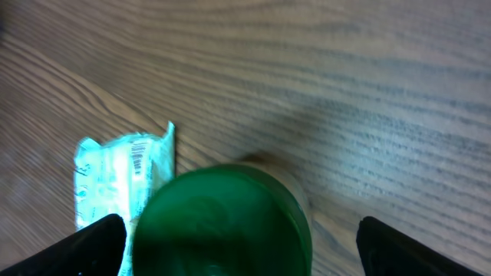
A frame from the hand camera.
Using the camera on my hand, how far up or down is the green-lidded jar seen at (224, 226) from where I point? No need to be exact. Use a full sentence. The gripper-frame vertical offset from the gripper line to the green-lidded jar seen at (224, 226) comes out to 1 centimetre up.
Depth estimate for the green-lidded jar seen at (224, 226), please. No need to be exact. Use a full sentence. The range from the camera to the green-lidded jar seen at (224, 226) is 8 centimetres.
